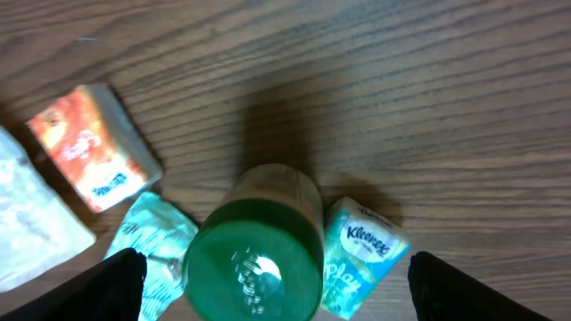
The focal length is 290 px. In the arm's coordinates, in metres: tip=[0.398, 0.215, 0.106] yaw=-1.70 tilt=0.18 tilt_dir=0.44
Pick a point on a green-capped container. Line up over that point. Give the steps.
Green-capped container: pixel (252, 273)
Going straight down, the gripper lands at: (290, 216)
Error right in the picture ≈ -0.015 m
Error up in the picture ≈ -0.022 m
Picture right, in the arm's axes = (cos(yaw), sin(yaw)) = (cos(-1.70), sin(-1.70)) = (-0.129, -0.992)
Picture up, in the arm's axes = (-sin(yaw), cos(yaw)) = (0.992, -0.129)
Move = error right × picture right + error up × picture up = -0.015 × (-0.129, -0.992) + (-0.022) × (0.992, -0.129) = (-0.020, 0.018) m
New position = tip + move = (0.398, 0.215) + (-0.020, 0.018) = (0.378, 0.233) m
Length of the move = √((-0.020)² + 0.018²) = 0.027 m
Lined up to begin with (within 0.02 m)? 0.027 ≥ 0.02, so no
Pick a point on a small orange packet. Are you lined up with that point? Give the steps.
Small orange packet: pixel (84, 132)
Going straight down, the gripper lands at: (290, 216)
Error right in the picture ≈ -0.133 m
Error up in the picture ≈ 0.025 m
Picture right, in the arm's axes = (cos(yaw), sin(yaw)) = (cos(-1.70), sin(-1.70)) = (-0.129, -0.992)
Picture up, in the arm's axes = (-sin(yaw), cos(yaw)) = (0.992, -0.129)
Move = error right × picture right + error up × picture up = -0.133 × (-0.129, -0.992) + 0.025 × (0.992, -0.129) = (0.042, 0.129) m
New position = tip + move = (0.398, 0.215) + (0.042, 0.129) = (0.440, 0.344) m
Length of the move = √(0.042² + 0.129²) = 0.136 m
Lined up (within 0.02 m)? 0.136 ≥ 0.02, so no
